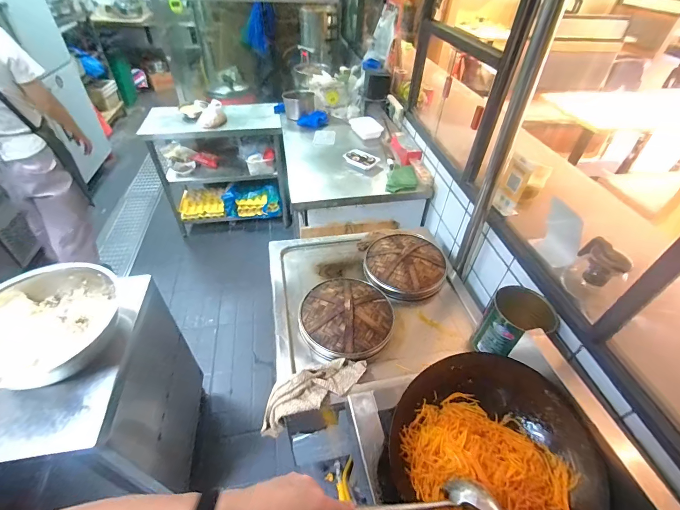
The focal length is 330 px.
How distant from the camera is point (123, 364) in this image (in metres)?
0.843

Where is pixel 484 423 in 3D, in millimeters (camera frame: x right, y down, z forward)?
(305, 357, 694)

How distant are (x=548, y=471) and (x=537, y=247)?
568 mm

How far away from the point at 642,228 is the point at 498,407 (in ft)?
3.131

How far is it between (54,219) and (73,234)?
116mm

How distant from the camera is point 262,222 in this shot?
2.334 m

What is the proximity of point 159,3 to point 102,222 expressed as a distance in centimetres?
144.4

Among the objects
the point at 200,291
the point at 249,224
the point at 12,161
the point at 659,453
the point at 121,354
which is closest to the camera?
the point at 659,453

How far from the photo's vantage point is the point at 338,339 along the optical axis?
899 millimetres

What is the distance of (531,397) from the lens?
69.5 centimetres

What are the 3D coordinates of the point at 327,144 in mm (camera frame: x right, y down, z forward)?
(-63, -563, 1677)

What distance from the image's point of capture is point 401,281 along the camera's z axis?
41.83 inches

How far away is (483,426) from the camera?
688 millimetres

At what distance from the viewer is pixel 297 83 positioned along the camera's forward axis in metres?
2.345

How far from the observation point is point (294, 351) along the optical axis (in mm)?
923

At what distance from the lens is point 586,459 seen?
60.4 cm

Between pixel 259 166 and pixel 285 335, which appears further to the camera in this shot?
pixel 259 166

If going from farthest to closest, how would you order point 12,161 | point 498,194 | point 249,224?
1. point 249,224
2. point 12,161
3. point 498,194

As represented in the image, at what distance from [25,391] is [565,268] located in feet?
4.368

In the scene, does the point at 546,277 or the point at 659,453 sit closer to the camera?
the point at 659,453

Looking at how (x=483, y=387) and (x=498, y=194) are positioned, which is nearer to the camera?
(x=483, y=387)

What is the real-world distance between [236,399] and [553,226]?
1.436 meters

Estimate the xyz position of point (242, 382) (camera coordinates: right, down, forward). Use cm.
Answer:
(-46.9, 61.1, 157.7)
